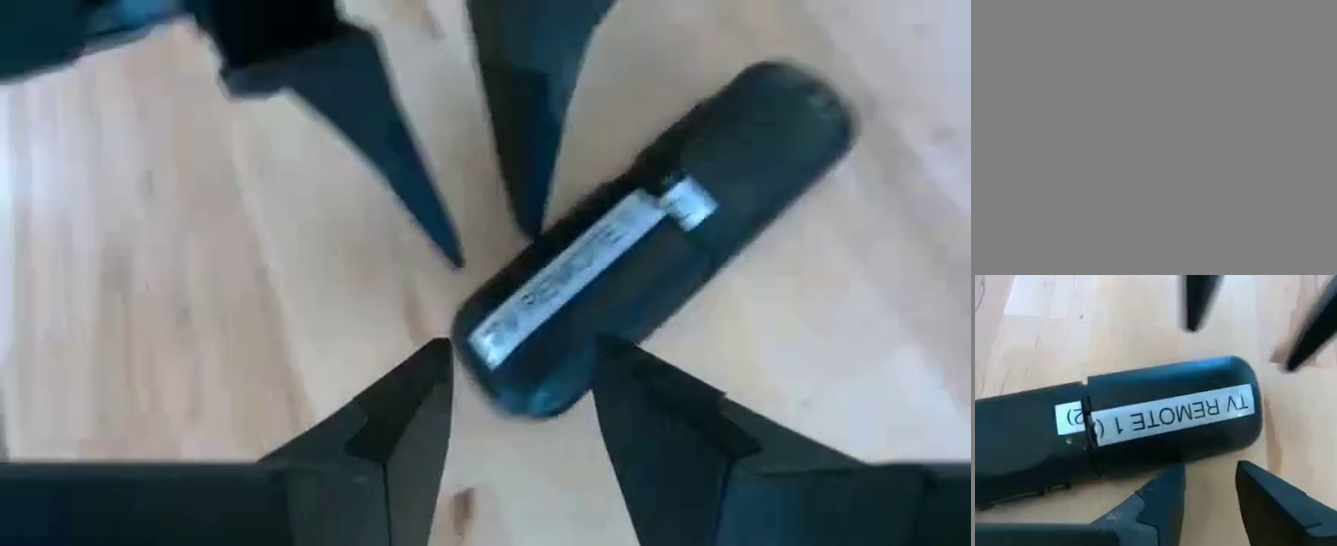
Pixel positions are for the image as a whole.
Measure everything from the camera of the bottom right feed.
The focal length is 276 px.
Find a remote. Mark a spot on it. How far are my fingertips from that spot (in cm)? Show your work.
Where the fingertips would meet: at (1207, 476), depth ≈ 11.0 cm
Remote: at (1086, 439), depth ≈ 9.5 cm
Ahead = object depth - fingertip depth = 9.5 - 11.0 = -1.5 cm
Right of the fingertips ≈ -4.3 cm
Down from the fingertips ≈ -1.5 cm
Total distance = √(ahead² + right² + down²) = √((-1.5)² + (-4.3)² + (-1.5)²) = 4.8 cm
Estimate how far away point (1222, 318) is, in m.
0.150
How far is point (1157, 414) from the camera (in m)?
0.099
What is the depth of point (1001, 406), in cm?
9.4
